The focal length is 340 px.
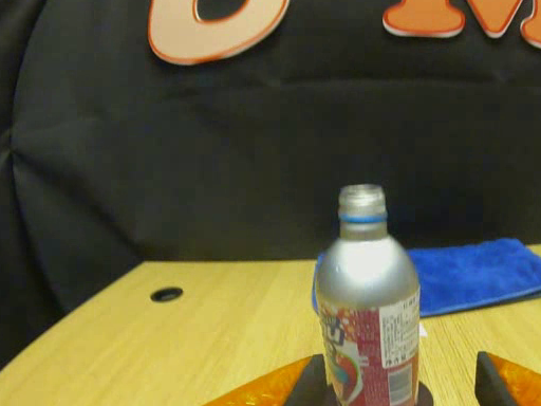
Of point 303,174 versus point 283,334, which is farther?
point 303,174

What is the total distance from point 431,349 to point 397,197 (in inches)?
7.66

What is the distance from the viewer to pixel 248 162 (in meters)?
0.383

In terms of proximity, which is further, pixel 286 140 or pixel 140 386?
pixel 286 140

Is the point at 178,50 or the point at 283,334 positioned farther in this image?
the point at 178,50

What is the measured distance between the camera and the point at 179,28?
344mm

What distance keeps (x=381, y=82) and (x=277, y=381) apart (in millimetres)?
311

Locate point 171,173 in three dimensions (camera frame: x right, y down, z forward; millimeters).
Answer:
(-127, -41, 413)

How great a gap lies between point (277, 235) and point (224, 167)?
11.1 centimetres

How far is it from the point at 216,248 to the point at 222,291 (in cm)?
7.7

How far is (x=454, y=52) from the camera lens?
0.912ft

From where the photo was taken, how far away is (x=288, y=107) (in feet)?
1.137

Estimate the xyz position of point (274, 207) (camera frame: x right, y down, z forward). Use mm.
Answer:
(4, 6, 397)

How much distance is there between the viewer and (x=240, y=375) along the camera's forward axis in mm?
245

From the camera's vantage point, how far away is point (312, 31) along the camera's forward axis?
31.0cm

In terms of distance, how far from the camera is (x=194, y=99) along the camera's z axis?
37.1cm

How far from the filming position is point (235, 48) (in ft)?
1.098

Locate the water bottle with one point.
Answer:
[367, 319]
